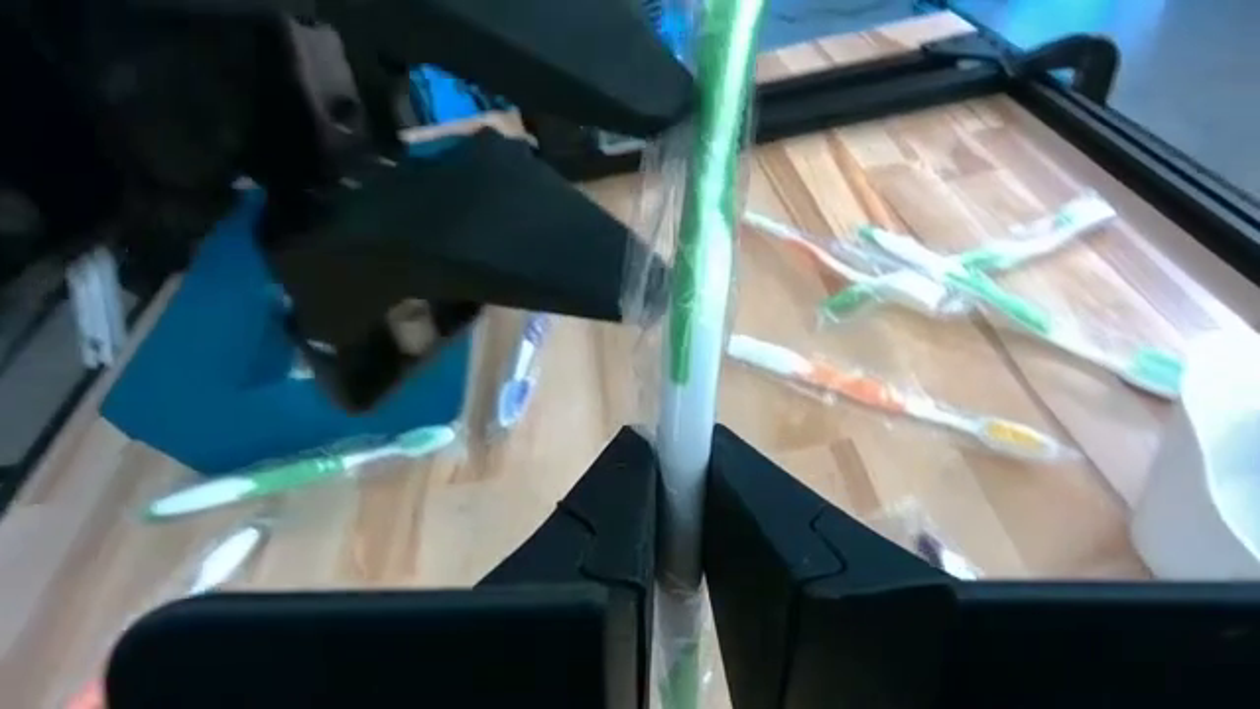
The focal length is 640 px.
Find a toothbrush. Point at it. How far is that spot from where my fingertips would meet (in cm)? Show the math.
Where the fingertips would meet: pixel (688, 459), depth ≈ 10.9 cm
Toothbrush: pixel (278, 479), depth ≈ 35.7 cm
Ahead = object depth − fingertip depth = 35.7 − 10.9 = 24.8 cm
Right of the fingertips ≈ -20.5 cm
Down from the fingertips ≈ 5.4 cm
Distance = √(ahead² + right² + down²) = √(24.8² + (-20.5)² + 5.4²) = 32.6 cm
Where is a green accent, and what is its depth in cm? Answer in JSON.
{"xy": [719, 166], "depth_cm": 8.2}
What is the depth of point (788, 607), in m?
0.061
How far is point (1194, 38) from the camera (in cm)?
213.3
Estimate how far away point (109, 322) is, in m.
0.489
